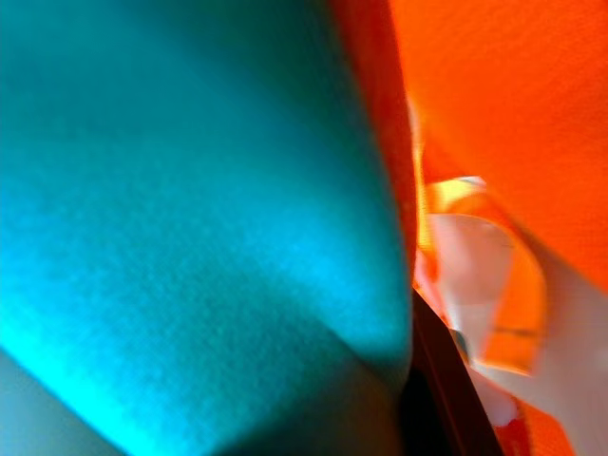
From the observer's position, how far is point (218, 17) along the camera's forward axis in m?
0.052

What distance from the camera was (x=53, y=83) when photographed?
4.7 cm

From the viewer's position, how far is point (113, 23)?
48 mm

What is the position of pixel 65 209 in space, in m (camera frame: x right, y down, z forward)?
(-0.031, -0.002, 0.049)

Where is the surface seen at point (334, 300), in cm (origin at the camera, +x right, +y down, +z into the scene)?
(0.6, 1.1, 5.8)

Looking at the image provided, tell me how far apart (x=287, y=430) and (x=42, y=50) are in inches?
2.39

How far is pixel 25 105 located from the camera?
46 millimetres

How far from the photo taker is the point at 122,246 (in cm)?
5.2

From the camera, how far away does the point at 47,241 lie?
0.159 feet

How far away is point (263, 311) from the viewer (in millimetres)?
55

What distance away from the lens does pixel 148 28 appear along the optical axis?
4.9cm

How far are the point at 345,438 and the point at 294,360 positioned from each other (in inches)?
0.57

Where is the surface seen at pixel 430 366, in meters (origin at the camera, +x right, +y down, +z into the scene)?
(0.022, 0.023, 0.062)

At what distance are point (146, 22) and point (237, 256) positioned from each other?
34 mm

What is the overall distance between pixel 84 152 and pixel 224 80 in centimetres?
2.1

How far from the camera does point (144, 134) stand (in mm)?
51
